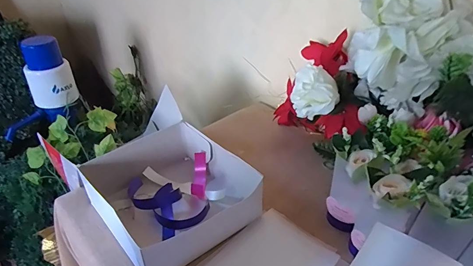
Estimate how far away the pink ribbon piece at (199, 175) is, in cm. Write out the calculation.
Edge pixels: (201, 151), (197, 198)
Physical span ≈ 7.8 cm
Span in pixels = √((201 − 197)² + (198 − 151)²) = 47 px
Focal length ≈ 330 px
Distance from the camera = focal length × physical span / span in pixels = 330 × 7.8 / 47 = 54.8 cm
